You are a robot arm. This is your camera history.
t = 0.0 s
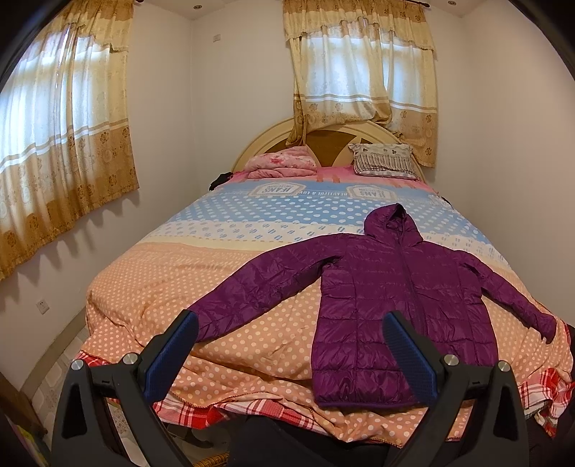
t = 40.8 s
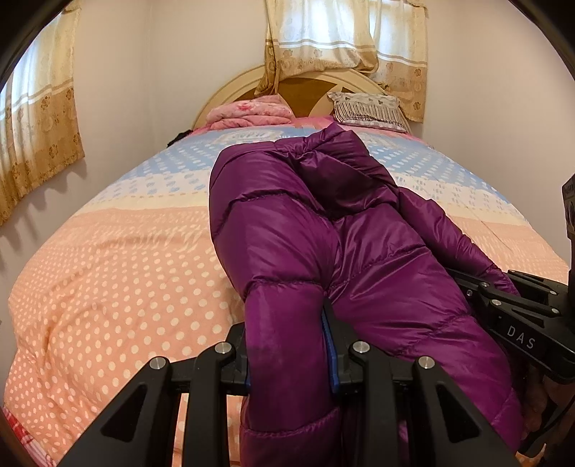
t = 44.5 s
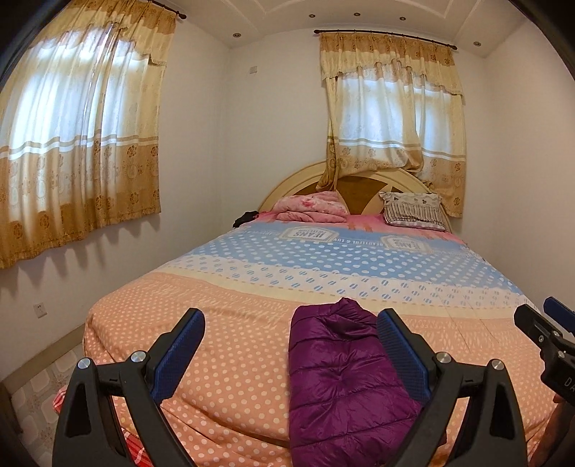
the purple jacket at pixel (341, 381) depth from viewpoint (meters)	0.3
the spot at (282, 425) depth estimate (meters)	0.3
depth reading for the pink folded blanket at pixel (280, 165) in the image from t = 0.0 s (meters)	1.7
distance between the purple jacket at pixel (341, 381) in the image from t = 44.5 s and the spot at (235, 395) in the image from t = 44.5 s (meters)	0.2
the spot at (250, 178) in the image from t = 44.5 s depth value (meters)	2.3
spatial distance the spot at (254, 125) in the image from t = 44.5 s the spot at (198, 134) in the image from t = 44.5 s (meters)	0.6
